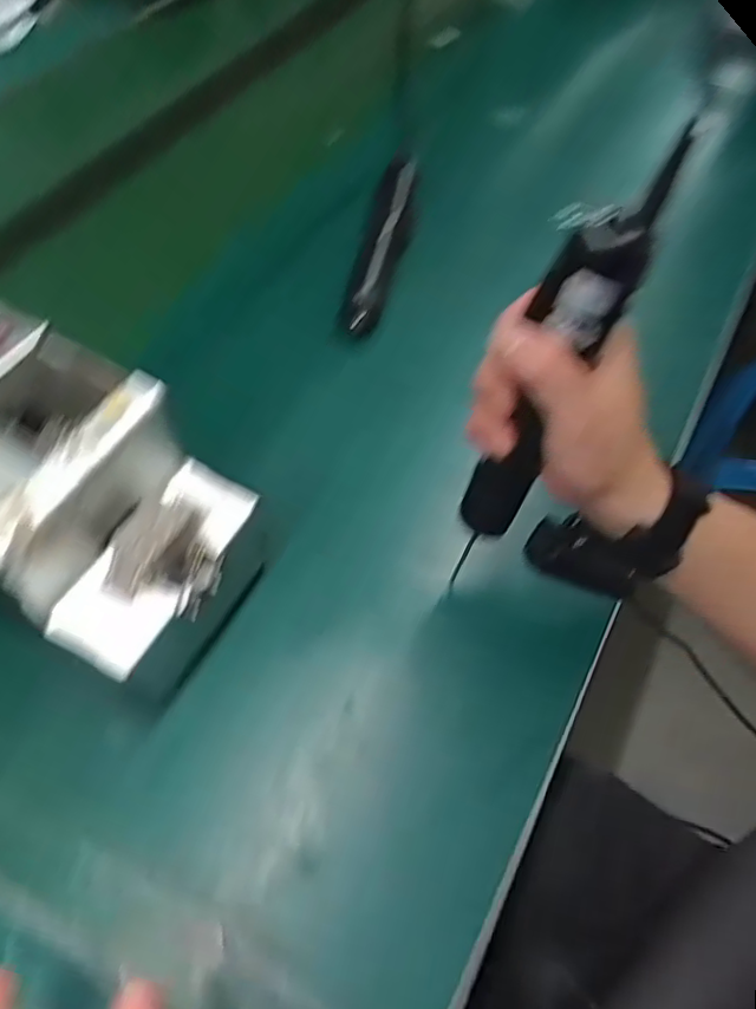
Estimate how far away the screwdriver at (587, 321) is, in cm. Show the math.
Opposite edges: (699, 115), (451, 584)
Actual size across the view ≈ 27.6 cm
Size in the image = √((699 - 451)² + (584 - 115)²) = 531 px
Focal length ≈ 710 px
Distance = focal length · actual size / size in the image = 710 · 27.6 / 531 = 36.9 cm
